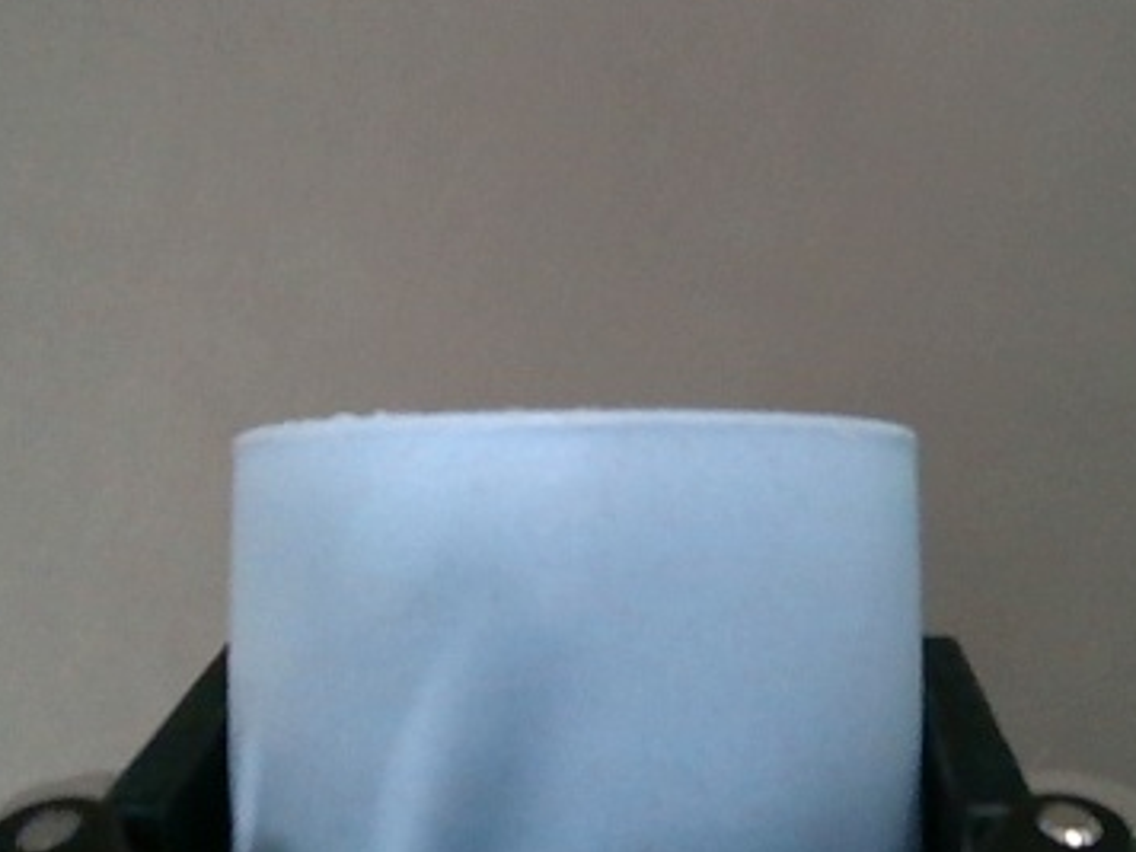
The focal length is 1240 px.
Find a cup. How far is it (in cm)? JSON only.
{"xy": [572, 671], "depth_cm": 9.9}
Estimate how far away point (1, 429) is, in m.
0.50
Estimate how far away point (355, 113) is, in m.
0.48
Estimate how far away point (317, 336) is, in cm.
49.9
